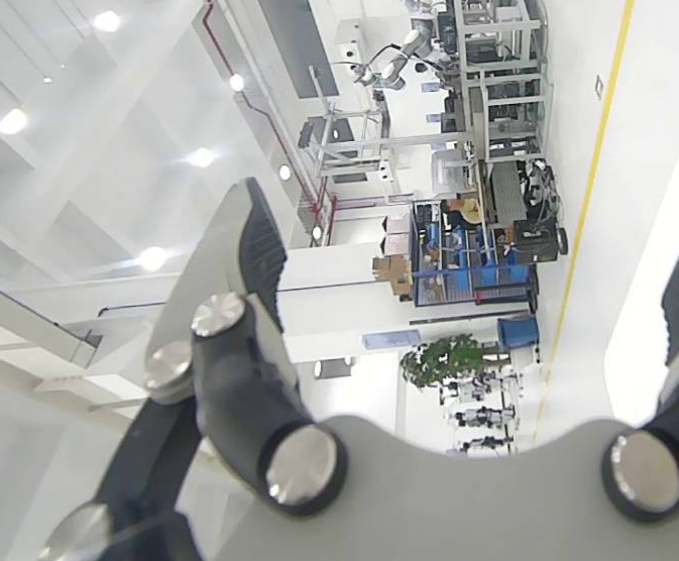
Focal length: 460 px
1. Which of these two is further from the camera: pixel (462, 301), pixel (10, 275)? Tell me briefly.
I think pixel (462, 301).
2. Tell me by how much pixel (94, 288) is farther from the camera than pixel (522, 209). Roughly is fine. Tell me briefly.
Pixel (94, 288) is 1.5 m farther back.
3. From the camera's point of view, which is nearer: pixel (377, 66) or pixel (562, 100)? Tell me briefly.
Pixel (562, 100) is in front.
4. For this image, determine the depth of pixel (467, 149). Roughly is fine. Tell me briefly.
That's 4.1 m.
